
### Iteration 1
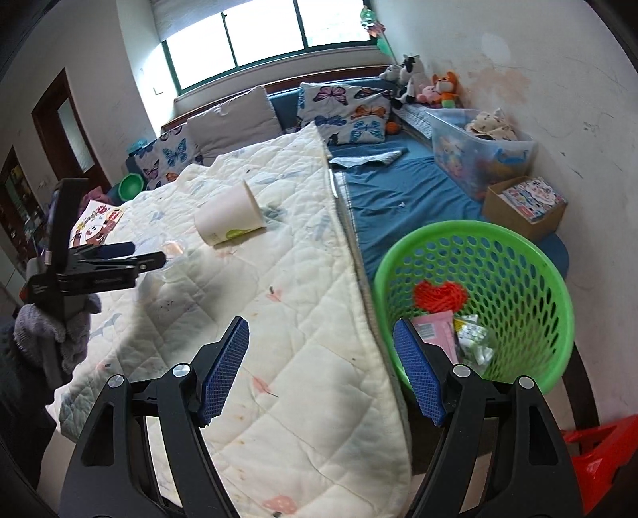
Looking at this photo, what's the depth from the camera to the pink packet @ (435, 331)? 31.2 cm.
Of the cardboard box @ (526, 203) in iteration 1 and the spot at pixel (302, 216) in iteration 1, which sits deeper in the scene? The cardboard box @ (526, 203) in iteration 1.

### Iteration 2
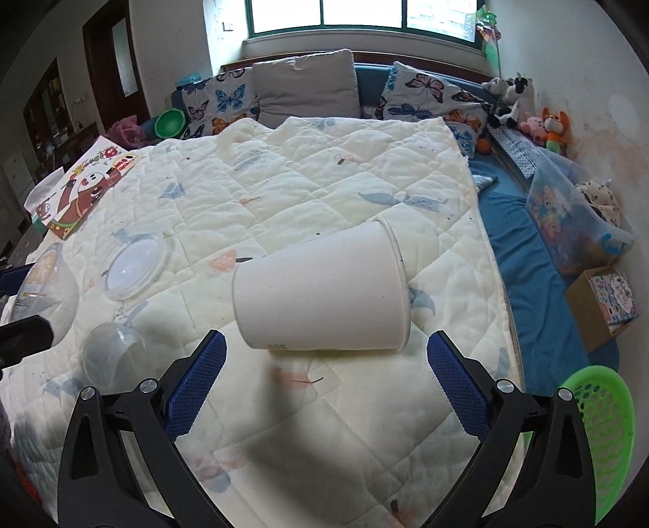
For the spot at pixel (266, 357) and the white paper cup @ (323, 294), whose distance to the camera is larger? The spot at pixel (266, 357).
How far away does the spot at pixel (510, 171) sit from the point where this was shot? 89.3 cm.
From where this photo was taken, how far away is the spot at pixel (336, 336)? 11.8 cm.

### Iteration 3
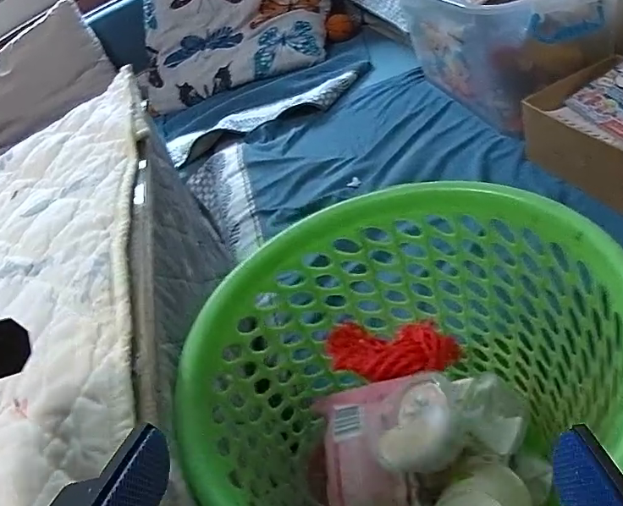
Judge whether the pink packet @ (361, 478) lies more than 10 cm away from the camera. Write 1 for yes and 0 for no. 1
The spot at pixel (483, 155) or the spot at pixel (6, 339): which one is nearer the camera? The spot at pixel (6, 339).
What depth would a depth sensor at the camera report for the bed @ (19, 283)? 38.3 cm.
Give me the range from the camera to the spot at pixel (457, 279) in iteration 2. 17.9 cm.
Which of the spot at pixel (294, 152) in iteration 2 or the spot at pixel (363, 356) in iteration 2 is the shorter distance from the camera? The spot at pixel (363, 356) in iteration 2.
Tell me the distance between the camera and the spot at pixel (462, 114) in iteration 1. 85.2 cm.
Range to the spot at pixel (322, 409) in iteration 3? 38.2 cm.
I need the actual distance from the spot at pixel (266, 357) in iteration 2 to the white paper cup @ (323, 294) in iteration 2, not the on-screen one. 6.8 cm.
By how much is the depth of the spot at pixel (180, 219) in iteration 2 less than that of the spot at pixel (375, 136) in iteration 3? 72.5 cm.
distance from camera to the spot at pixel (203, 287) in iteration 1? 27.8 cm.
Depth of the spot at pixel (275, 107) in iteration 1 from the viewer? 140.2 cm.
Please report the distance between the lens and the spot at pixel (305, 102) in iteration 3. 111.9 cm.
